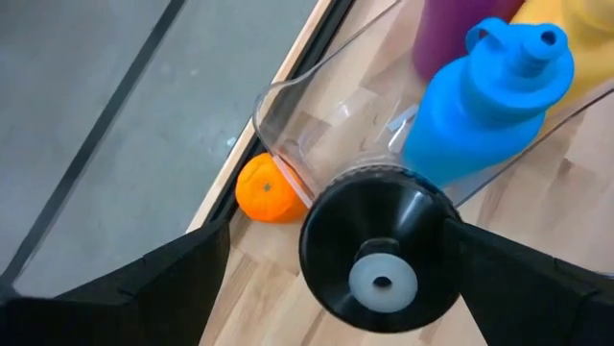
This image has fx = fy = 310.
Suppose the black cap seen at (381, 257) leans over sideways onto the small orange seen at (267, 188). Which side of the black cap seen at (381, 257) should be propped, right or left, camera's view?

Left

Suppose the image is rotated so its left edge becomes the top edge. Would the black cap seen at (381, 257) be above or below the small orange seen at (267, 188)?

Below

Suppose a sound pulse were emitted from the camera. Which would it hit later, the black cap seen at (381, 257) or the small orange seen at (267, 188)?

The small orange

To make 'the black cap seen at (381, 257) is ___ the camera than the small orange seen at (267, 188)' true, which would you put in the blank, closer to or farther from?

Closer to

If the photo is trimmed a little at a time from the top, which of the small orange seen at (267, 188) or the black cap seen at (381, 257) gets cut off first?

The small orange

